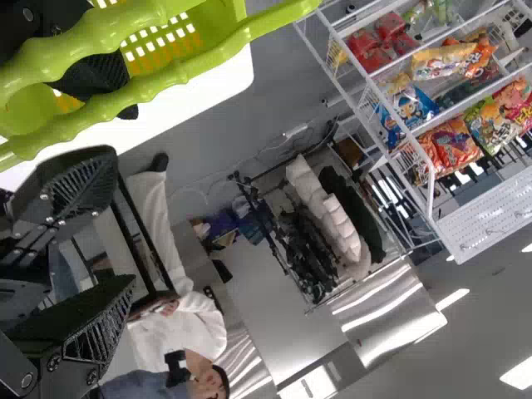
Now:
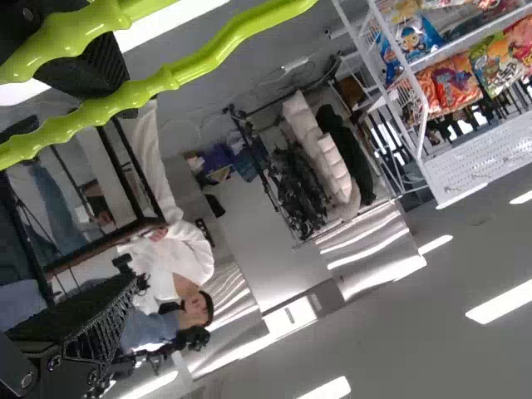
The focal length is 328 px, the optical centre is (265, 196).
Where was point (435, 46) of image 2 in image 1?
[430, 112]
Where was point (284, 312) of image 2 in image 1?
[301, 385]
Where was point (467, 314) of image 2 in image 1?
[502, 378]
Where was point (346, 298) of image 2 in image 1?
[365, 365]
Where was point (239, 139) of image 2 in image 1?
[245, 203]
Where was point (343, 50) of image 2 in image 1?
[339, 115]
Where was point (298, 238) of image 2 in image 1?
[310, 302]
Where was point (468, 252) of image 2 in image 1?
[488, 306]
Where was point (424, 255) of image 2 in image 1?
[442, 312]
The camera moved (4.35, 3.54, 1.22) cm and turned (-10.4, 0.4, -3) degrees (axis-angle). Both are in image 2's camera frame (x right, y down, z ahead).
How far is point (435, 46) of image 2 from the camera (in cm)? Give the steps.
Same point in image 1: (430, 112)
Lens distortion: small
With the camera's turn undone = (430, 112) rotated by (10.4, -0.4, 3) degrees = (444, 55)
Parallax in x = 444 - 435 = 9 px, too small to triangulate
Depth by eye ~ 131.4 cm
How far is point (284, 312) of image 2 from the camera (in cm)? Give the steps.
Same point in image 1: (301, 385)
Lens distortion: small
With the camera's turn undone = (301, 385) rotated by (10.4, -0.4, 3) degrees = (288, 314)
Parallax in x = 288 - 284 = 4 px, too small to triangulate
Depth by eye ~ 366.3 cm
